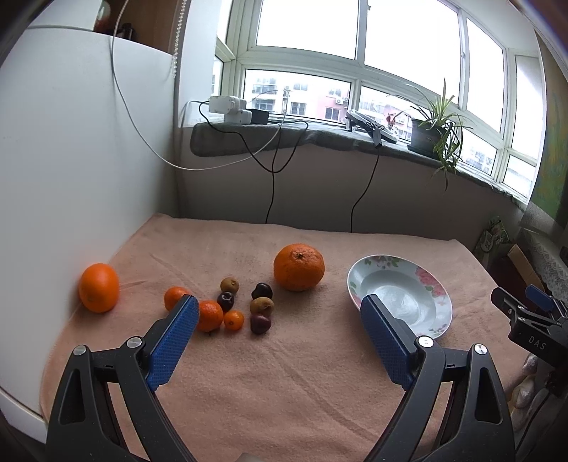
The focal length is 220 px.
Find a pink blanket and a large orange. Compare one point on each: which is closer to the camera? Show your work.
Pink blanket: pixel (308, 390), depth ≈ 18.2 cm
Large orange: pixel (298, 265), depth ≈ 28.5 cm
Compare the depths: 18.2 < 28.5
Closer to the camera: pink blanket
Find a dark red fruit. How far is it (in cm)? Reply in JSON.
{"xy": [225, 299], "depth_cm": 26.6}
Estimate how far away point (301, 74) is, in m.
1.014
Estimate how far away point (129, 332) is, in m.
0.206
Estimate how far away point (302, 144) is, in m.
0.493
